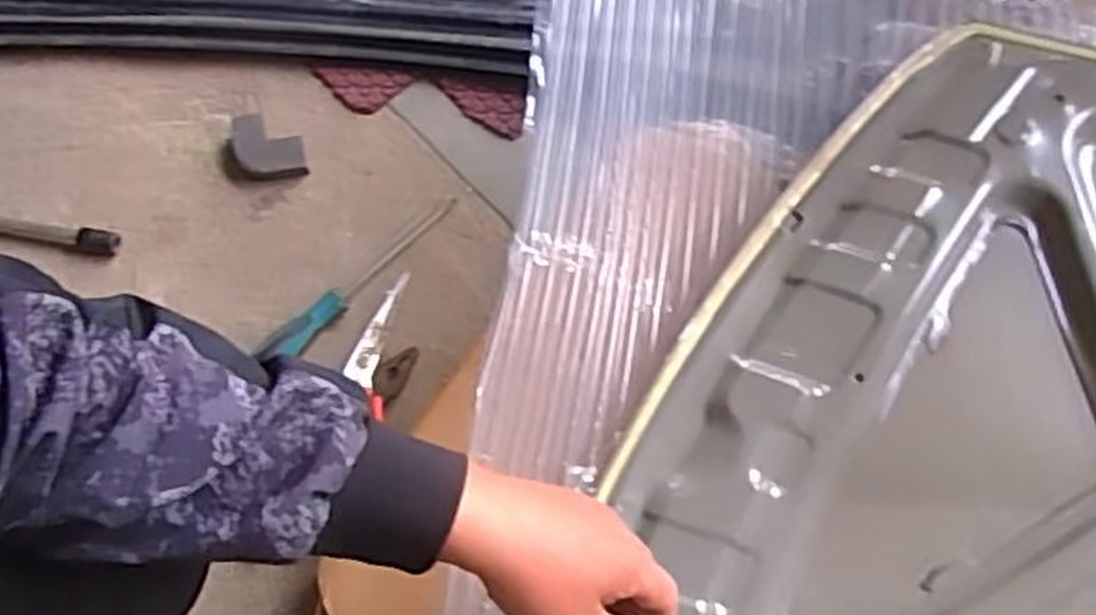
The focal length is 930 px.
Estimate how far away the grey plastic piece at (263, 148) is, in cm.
96.9
